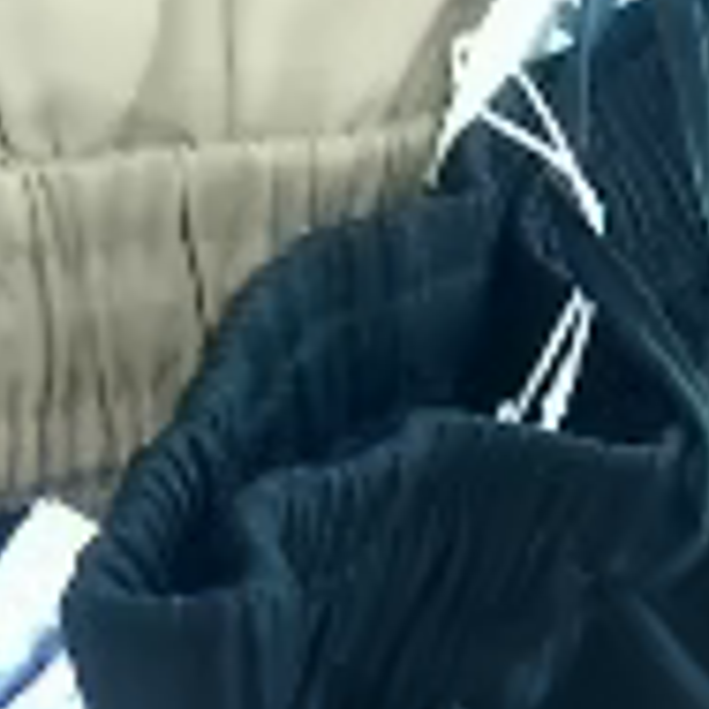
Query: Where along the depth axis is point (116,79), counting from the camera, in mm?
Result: Around 288 mm.
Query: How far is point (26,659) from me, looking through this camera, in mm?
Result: Around 331 mm.
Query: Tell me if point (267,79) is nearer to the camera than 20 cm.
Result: No.
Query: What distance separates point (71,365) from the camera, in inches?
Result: Around 11.6 in.
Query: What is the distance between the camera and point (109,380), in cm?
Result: Around 29.9 cm.
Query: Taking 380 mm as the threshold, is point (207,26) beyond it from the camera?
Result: No.
